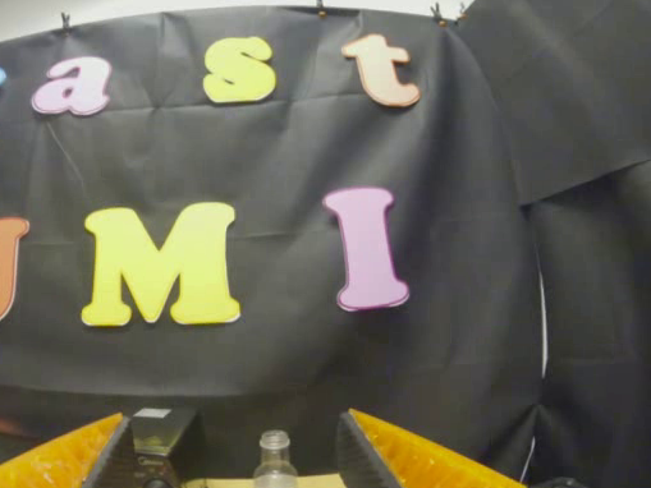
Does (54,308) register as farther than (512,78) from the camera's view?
No

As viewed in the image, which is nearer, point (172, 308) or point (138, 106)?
point (172, 308)

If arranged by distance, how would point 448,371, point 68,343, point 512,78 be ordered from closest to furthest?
point 68,343 → point 448,371 → point 512,78

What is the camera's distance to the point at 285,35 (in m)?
1.089

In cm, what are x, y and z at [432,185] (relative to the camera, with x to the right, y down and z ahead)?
(27.3, -16.2, 99.4)

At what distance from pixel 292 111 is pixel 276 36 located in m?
0.331

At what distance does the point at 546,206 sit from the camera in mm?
911

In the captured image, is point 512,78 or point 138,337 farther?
point 512,78

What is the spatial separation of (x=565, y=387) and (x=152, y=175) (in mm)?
1135

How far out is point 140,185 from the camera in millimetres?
883

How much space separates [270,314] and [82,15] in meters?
1.296

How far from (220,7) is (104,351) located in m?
1.216

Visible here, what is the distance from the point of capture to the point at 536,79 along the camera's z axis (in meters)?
0.908

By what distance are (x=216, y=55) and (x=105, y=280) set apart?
76.4 cm

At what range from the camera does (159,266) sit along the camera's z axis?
83.9 centimetres

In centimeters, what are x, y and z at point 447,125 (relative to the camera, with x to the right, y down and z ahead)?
(34.7, -36.1, 105.4)

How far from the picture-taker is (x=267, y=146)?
0.968 metres

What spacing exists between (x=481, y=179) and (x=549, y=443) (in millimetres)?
770

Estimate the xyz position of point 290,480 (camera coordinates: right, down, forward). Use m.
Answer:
(-0.028, 0.370, 0.481)

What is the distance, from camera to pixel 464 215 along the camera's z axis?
98.5cm

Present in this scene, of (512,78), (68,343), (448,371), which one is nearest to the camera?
(68,343)

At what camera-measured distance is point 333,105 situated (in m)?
1.015

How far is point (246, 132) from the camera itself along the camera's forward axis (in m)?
0.962
